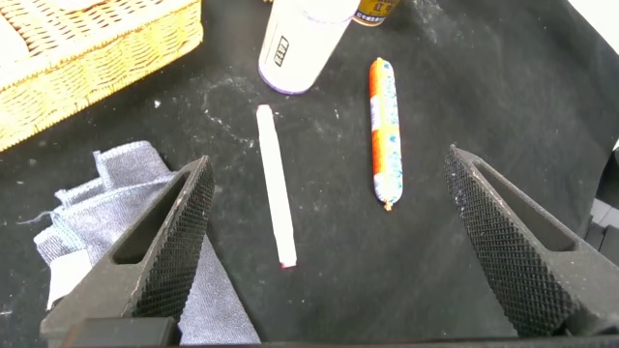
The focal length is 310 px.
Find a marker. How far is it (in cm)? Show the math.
Pixel: (275, 184)
Edge pixels: (263, 104), (289, 266)
Size in the image = sqrt((289 - 263)**2 + (266 - 104)**2) = 164 px
Real size ~ 15.6 cm
Distance from the camera = focal length * real size / size in the image = 310 * 15.6 / 164 = 29.5 cm
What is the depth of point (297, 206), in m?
0.292
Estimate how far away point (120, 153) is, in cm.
23.6
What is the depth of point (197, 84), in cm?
30.0
